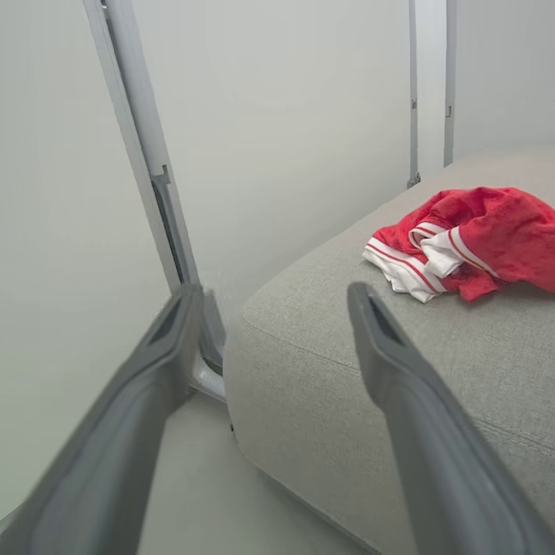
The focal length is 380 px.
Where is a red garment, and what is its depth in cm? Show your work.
Position in the image: (486, 238)
Edges: (477, 187), (481, 297)
Size in the image = √((481 − 477)² + (297 − 187)²) = 110 px
Actual size ≈ 10.8 cm
Distance from the camera = focal length × actual size / size in the image = 380 × 10.8 / 110 = 37.3 cm
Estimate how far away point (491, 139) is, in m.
1.292
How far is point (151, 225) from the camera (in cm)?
67.8
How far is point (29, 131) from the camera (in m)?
0.505
